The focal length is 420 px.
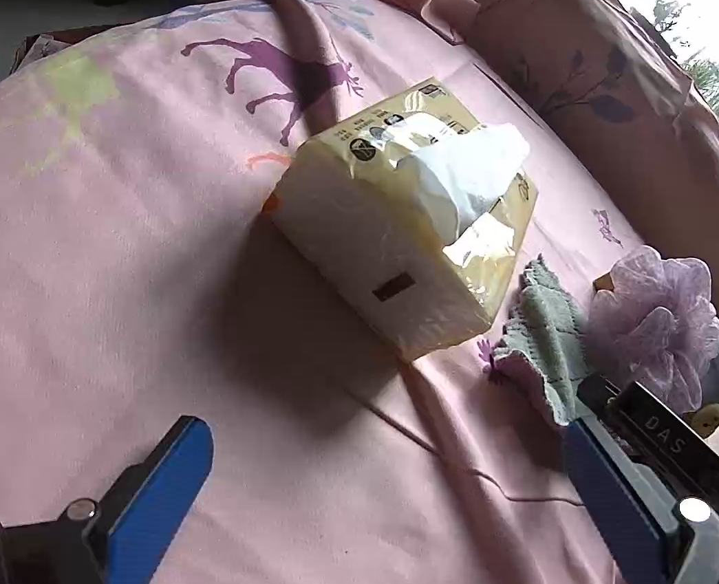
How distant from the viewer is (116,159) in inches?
5.53

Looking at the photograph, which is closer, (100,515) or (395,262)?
(100,515)

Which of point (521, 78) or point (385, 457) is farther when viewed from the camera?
point (521, 78)

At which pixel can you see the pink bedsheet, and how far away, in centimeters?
[47,263], 11.2 centimeters

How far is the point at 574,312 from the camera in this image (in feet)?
0.88

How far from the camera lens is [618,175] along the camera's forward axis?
1.553 feet

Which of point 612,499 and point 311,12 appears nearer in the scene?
point 612,499

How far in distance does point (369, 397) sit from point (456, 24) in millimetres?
455

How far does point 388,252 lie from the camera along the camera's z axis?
0.14 meters

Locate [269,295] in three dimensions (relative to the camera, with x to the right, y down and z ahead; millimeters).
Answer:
(-33, 1, 154)

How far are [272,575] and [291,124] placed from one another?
0.643ft

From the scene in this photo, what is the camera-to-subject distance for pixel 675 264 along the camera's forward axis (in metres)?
0.24

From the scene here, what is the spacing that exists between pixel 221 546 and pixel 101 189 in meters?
0.13

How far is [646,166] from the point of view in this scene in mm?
454

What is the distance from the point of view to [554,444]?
199mm

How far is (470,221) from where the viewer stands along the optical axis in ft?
0.44

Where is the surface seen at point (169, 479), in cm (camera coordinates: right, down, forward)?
(-4.6, 4.4, 8.6)

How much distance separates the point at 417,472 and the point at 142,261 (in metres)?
0.13
